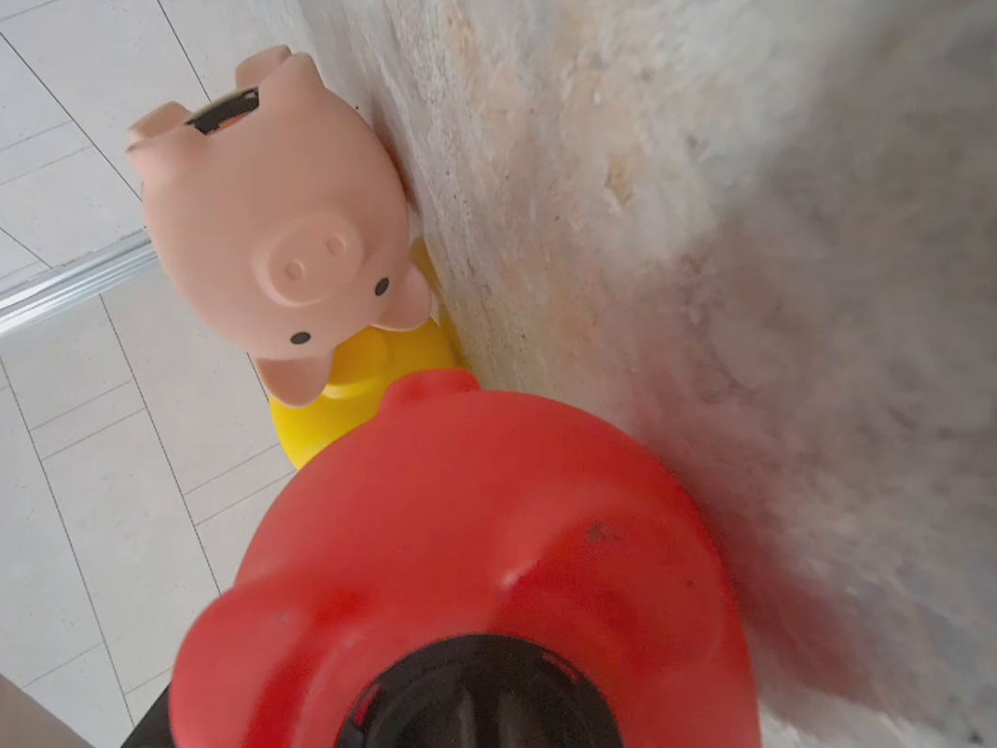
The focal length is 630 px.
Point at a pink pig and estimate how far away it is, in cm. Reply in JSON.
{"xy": [277, 221], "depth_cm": 22.0}
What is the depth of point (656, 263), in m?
0.10
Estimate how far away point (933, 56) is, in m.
0.05
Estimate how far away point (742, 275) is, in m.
0.09
